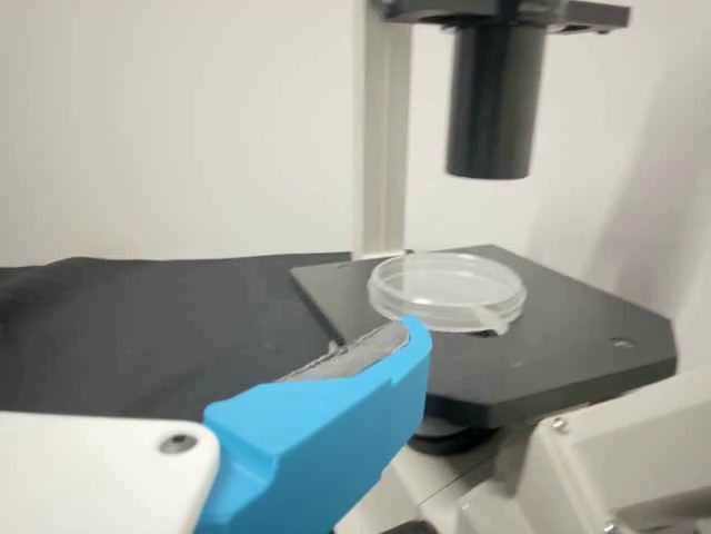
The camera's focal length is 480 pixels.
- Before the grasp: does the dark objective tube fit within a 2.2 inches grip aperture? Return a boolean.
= True
